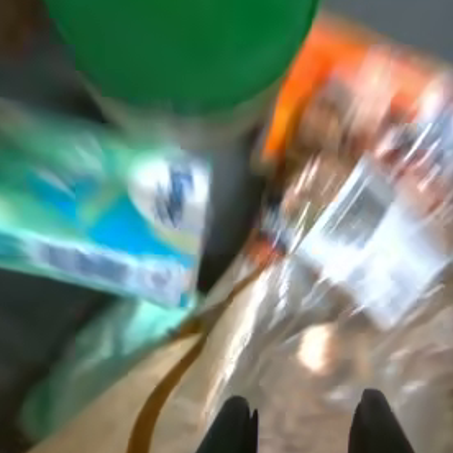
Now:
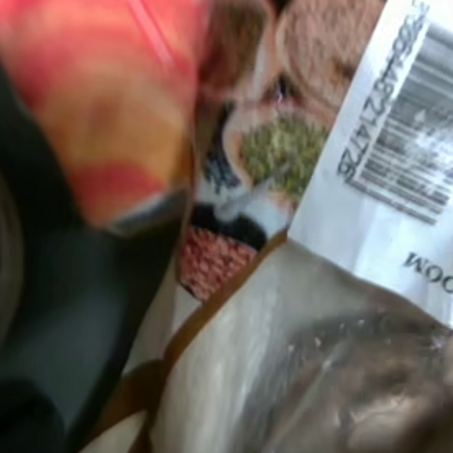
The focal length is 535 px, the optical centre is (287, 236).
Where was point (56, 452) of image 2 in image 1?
on the gripper
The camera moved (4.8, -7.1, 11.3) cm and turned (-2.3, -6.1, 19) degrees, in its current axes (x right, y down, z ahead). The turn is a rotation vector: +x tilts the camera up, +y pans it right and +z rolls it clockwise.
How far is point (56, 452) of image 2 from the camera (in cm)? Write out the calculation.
In image 1: it moves with the camera, so can't triangulate
Estimated depth ≈ 8.4 cm
